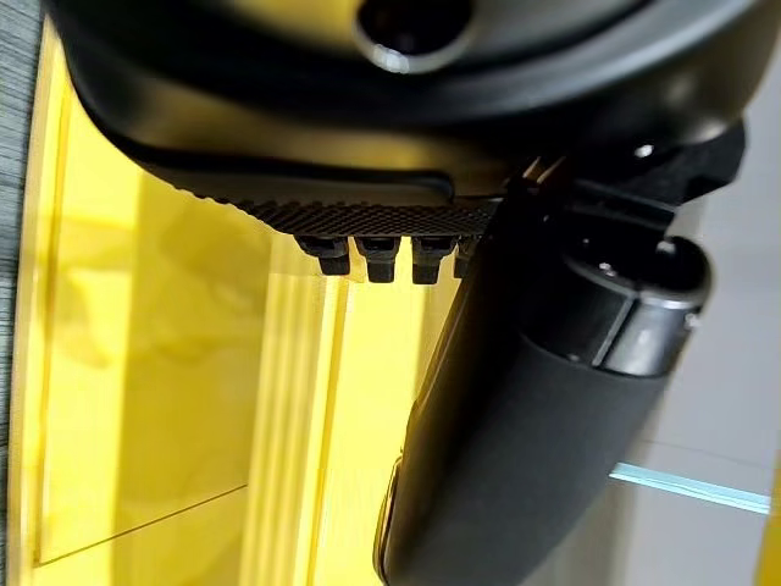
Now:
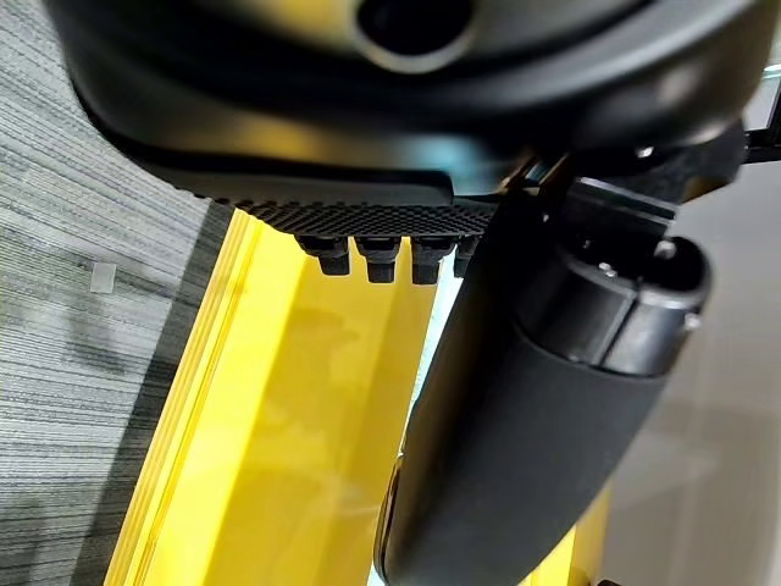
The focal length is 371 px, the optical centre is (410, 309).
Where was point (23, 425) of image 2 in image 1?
out of view
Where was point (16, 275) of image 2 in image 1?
out of view
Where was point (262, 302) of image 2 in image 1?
[106, 171]
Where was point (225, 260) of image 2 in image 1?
[47, 125]
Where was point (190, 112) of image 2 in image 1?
on the gripper
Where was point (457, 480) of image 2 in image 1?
on the gripper
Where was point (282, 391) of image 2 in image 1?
[165, 274]
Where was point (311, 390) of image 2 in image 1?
[204, 272]
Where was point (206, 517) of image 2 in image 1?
[105, 401]
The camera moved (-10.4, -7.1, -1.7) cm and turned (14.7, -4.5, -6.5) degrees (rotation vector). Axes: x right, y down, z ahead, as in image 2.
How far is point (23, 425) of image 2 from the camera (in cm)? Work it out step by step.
In image 1: out of view, so can't triangulate
Depth: about 47.0 cm
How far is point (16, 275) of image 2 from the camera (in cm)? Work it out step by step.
In image 1: out of view, so can't triangulate
Depth: about 45.3 cm
